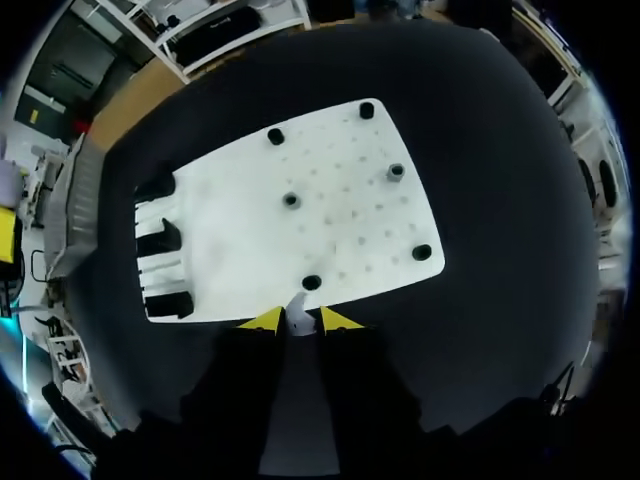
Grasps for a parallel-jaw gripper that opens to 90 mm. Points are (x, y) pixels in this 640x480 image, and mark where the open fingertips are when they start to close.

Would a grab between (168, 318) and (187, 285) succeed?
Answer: No

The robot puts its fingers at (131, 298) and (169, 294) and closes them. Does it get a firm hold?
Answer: No

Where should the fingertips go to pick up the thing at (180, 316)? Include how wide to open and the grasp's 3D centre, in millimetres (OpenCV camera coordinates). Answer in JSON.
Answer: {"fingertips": [[170, 281], [180, 325]], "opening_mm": 43, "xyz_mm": [-126, 67, 165]}

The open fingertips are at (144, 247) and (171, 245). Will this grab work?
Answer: No

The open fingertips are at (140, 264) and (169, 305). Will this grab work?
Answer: No

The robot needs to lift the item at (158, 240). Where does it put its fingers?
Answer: [[143, 232], [194, 255]]

